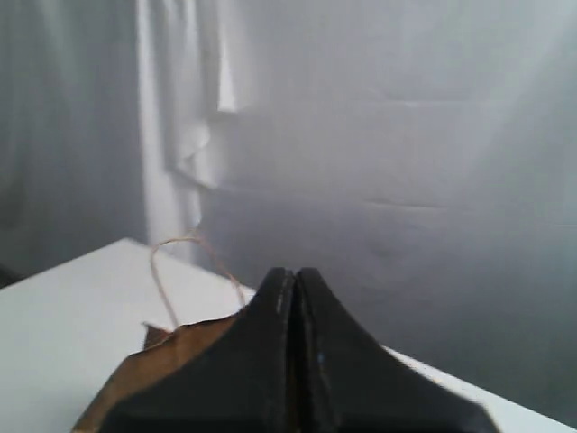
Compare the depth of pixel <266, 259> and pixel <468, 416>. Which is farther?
From the camera's viewpoint, the farther of pixel <266, 259> and pixel <468, 416> is pixel <266, 259>.
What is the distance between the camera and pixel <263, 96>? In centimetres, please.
Measured from the camera, pixel <263, 96> is 111.2 cm away.
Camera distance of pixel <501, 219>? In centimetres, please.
The estimated depth of pixel <501, 219> from the camera is 95.9 cm.
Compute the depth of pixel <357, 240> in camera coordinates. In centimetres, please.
From the viewpoint of this photo, pixel <357, 240> is 114.4 cm away.
